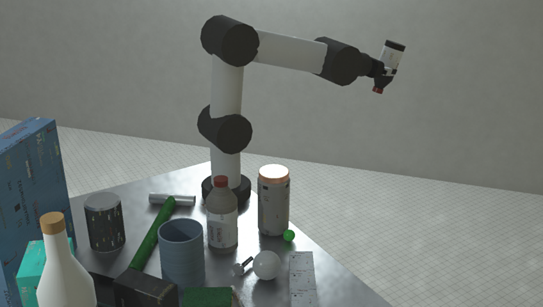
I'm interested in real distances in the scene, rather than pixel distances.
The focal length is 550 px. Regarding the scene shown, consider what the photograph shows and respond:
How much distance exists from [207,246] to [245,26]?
476mm

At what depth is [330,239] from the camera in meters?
2.811

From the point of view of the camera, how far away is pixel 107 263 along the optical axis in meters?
1.123

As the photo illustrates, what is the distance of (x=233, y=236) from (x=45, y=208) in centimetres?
37.1

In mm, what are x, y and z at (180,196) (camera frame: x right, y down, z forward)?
(-218, 102, 1320)

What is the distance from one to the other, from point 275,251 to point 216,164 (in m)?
0.269

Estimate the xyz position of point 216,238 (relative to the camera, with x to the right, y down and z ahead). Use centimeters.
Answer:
(-11.3, 17.6, 114.1)

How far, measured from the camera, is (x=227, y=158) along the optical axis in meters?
1.296

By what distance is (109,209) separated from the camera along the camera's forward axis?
1.113 m

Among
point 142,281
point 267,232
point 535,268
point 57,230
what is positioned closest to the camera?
point 57,230

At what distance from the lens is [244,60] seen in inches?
47.19

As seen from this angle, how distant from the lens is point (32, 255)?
870 mm

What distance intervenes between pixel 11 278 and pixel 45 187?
17.3cm

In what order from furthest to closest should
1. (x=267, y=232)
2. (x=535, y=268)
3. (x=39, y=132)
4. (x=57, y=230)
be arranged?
1. (x=535, y=268)
2. (x=267, y=232)
3. (x=39, y=132)
4. (x=57, y=230)

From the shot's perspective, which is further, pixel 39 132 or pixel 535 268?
pixel 535 268

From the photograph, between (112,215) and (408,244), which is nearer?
(112,215)

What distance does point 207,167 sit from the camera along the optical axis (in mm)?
1510

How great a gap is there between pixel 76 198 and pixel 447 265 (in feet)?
6.163

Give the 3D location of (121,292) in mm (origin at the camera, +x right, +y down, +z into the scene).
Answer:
(-219, 204, 809)

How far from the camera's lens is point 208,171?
1.490 metres

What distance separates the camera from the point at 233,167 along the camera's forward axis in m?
1.313

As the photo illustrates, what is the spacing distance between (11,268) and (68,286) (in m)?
0.288

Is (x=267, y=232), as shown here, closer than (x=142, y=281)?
No
